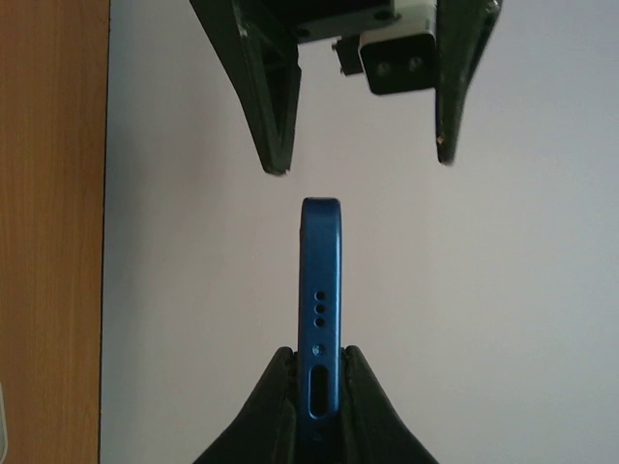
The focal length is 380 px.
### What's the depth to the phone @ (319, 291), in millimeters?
76 mm.

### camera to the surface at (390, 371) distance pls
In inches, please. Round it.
18 in.

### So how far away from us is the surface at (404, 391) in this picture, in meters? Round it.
0.46 m.

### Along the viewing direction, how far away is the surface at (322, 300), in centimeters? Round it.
8 cm.

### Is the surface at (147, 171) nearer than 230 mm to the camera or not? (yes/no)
No.

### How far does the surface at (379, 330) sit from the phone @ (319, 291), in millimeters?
419 mm.

